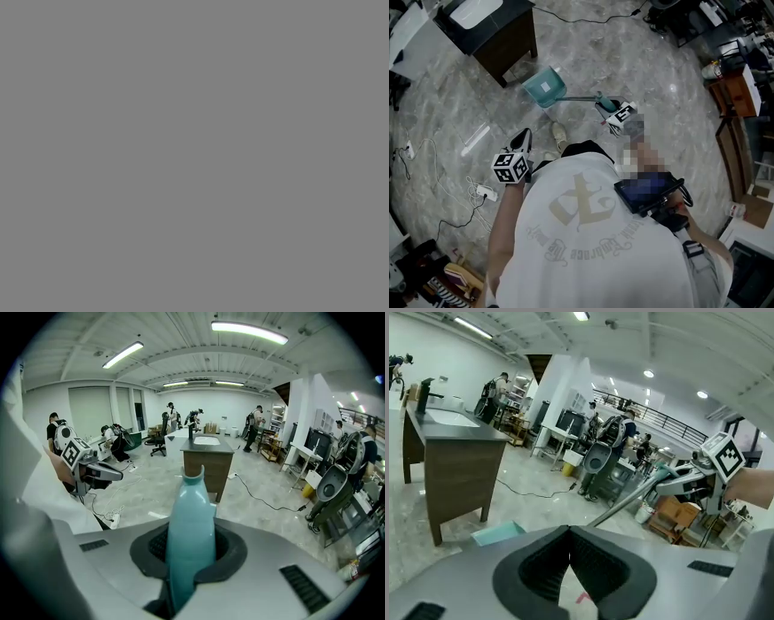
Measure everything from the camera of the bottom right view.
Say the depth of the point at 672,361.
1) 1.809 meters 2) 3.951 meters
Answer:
1
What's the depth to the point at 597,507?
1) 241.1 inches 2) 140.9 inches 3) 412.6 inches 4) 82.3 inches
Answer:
4
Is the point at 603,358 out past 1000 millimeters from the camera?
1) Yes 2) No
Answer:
1
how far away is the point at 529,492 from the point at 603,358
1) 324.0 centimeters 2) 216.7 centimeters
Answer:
1
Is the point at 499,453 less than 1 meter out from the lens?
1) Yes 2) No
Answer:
1
